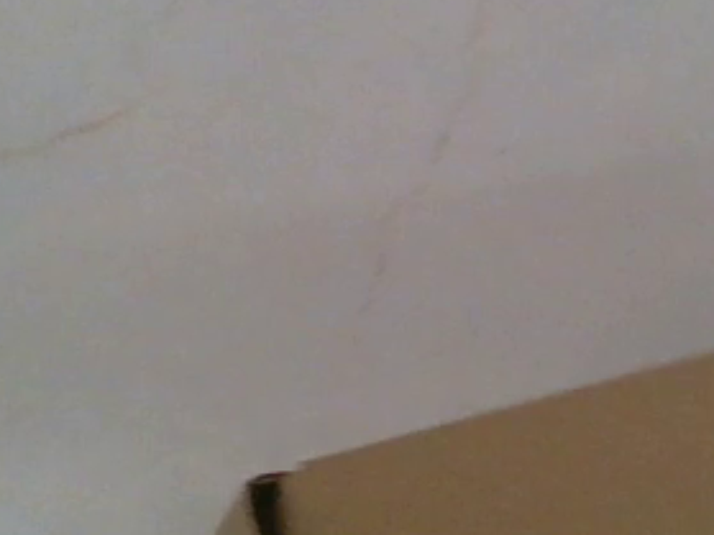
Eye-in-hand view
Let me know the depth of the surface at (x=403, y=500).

0.156 m

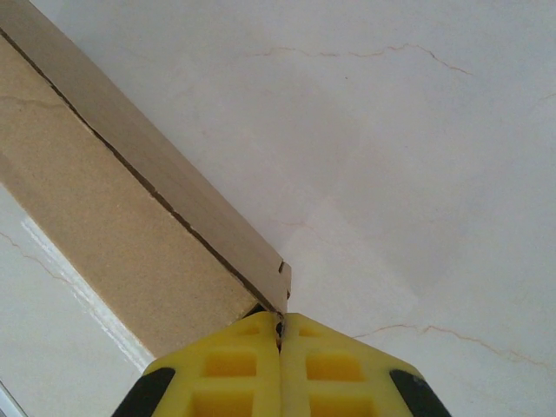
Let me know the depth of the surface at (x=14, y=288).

0.277 m

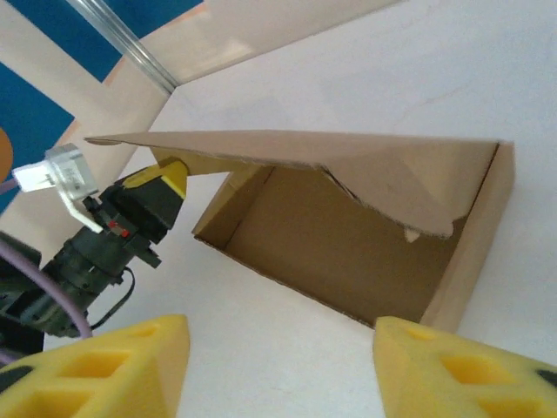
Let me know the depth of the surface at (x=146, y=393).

0.067 m

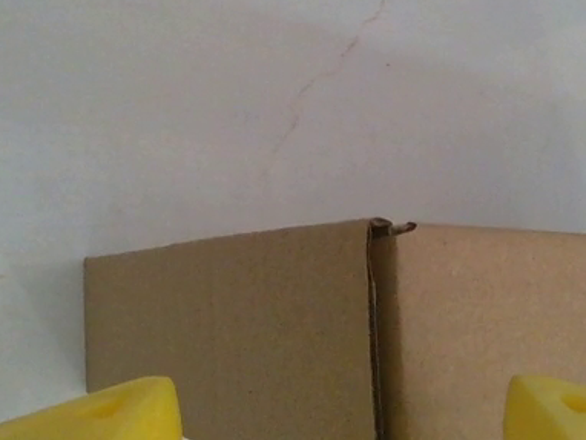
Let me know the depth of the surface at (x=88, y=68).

0.238 m

